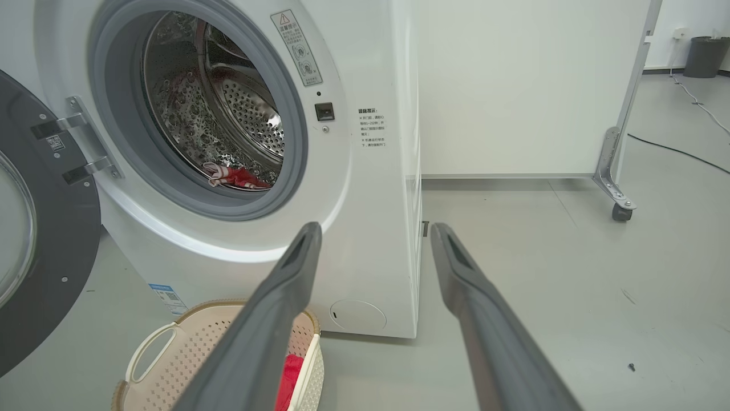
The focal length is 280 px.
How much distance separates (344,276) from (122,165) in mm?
387

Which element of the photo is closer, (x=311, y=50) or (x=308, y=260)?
(x=308, y=260)

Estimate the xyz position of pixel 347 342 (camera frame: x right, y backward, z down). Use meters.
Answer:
(-0.031, -0.548, 0.268)

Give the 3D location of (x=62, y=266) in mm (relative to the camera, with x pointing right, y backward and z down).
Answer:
(-407, -364, 85)

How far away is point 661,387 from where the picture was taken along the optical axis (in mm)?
413

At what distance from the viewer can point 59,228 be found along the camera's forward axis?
360 mm

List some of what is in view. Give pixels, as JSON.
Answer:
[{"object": "dark bin", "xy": [705, 54]}]

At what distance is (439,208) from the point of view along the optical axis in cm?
91.6

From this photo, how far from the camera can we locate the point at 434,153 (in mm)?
911

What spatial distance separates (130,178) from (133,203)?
0.048m

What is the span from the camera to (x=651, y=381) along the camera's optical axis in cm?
42.5

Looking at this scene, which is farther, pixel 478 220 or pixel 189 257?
pixel 478 220

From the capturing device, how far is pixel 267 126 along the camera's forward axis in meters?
0.726

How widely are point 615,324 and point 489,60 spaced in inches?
25.76

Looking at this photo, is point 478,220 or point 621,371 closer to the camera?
point 621,371

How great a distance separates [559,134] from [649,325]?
521 mm

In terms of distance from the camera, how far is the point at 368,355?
52.1 centimetres

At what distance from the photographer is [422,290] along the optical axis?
636mm
